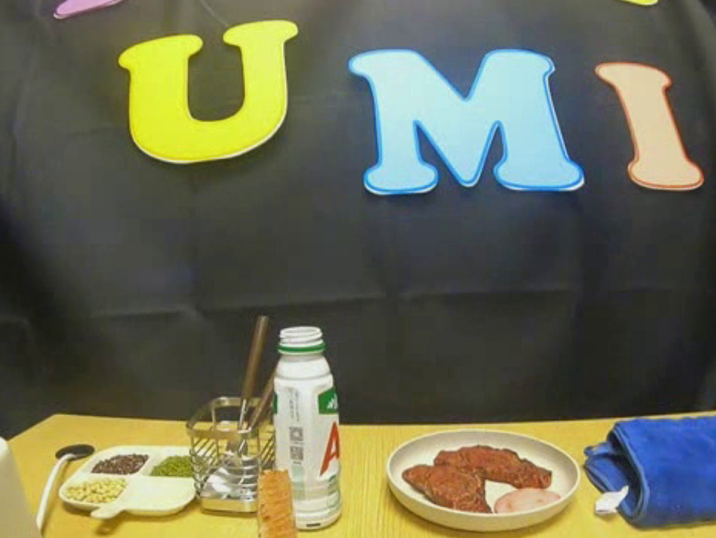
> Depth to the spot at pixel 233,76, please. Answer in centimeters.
78.7 centimeters
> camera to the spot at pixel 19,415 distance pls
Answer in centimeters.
70.5 centimeters
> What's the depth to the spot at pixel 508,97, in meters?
0.772 meters
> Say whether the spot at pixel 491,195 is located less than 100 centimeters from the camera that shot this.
yep
